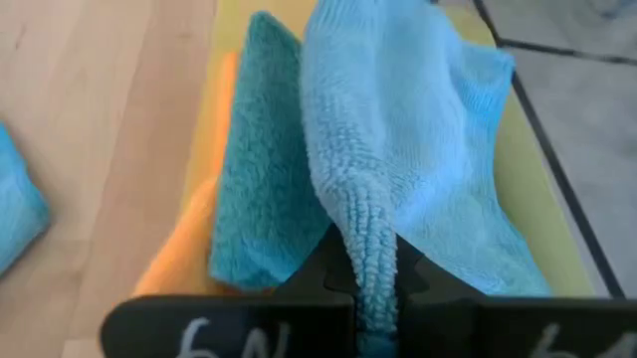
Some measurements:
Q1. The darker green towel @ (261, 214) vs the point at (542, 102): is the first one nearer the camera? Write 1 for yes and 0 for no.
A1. 1

